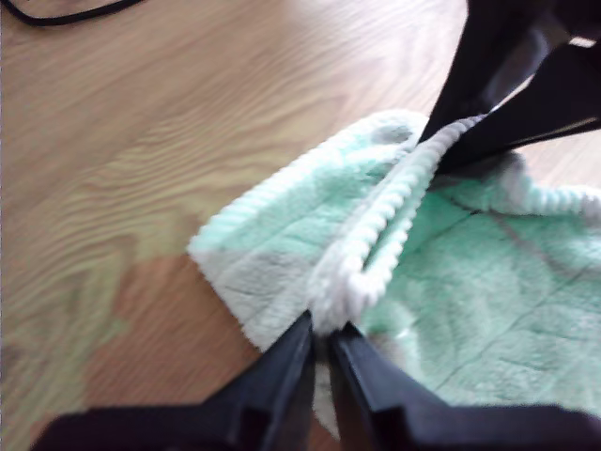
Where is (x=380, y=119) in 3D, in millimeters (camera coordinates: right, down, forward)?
(35, -53, 204)

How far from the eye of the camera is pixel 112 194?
201mm

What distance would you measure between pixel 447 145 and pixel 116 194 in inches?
5.87

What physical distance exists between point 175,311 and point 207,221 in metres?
0.04

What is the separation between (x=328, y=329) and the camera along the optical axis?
0.380ft

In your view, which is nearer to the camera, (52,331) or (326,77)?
(52,331)

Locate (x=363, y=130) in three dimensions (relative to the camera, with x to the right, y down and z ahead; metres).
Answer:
(0.027, -0.048, 0.201)

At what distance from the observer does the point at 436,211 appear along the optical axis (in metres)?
0.18

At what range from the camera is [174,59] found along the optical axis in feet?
0.78

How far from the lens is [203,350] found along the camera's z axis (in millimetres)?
172

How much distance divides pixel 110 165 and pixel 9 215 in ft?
0.16

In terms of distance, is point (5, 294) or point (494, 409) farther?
point (5, 294)

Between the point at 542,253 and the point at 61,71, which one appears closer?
the point at 542,253

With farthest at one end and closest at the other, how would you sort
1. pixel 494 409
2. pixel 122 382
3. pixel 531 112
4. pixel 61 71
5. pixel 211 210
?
pixel 61 71 → pixel 211 210 → pixel 122 382 → pixel 531 112 → pixel 494 409

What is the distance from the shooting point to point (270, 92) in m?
0.23

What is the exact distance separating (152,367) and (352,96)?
0.16 m

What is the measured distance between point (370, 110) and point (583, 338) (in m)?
0.14

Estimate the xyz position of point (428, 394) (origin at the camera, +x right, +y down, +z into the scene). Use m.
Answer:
(0.023, 0.031, 0.082)

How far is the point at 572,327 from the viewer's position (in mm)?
155

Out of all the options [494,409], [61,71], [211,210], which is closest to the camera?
[494,409]

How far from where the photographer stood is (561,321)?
0.512ft

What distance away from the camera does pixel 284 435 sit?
3.26 inches

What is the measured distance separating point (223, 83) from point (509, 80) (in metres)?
0.14
